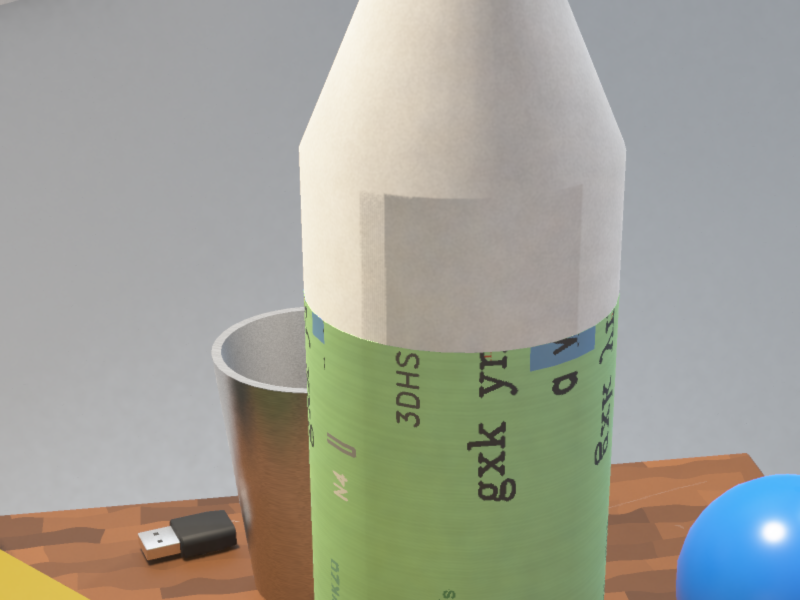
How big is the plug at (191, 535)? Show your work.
True span ~ 3.3 cm
Endpoints: (141, 547), (234, 526)
Span in pixels = sqrt((234 - 141)**2 + (547 - 526)**2) = 95 px
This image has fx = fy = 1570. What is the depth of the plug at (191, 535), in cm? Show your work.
Distance = focal length * true span / span in pixels = 1570 * 3.3 / 95 = 54.5 cm
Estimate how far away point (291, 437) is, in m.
0.480
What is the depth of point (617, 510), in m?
0.573
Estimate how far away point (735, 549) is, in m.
0.445
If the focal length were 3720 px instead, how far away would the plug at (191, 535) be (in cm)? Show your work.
Distance = focal length * true span / span in pixels = 3720 * 3.3 / 95 = 129.2 cm
